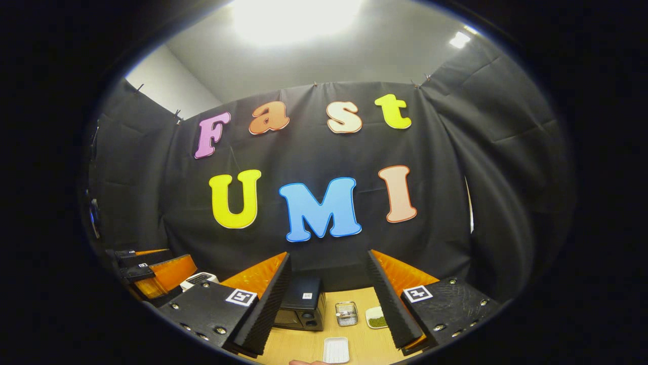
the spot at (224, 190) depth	69 centimetres
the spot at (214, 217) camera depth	66 centimetres
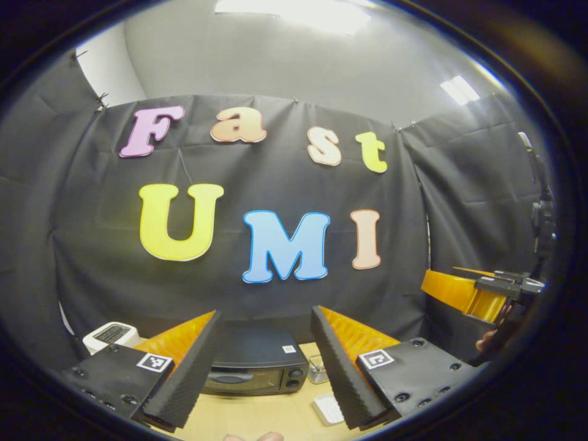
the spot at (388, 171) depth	72 centimetres
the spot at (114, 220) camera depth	52 centimetres
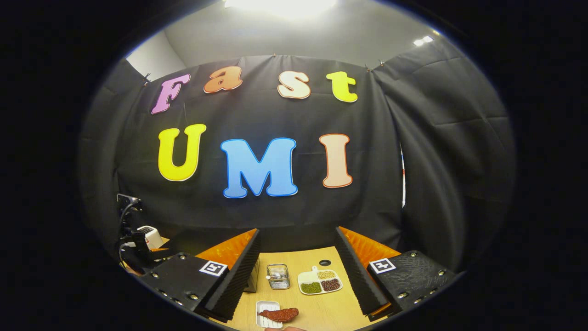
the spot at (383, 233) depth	66 centimetres
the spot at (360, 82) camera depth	78 centimetres
